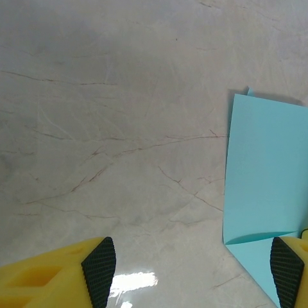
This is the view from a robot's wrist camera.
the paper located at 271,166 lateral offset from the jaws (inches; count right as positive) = 2.4
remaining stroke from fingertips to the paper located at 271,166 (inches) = 4.0
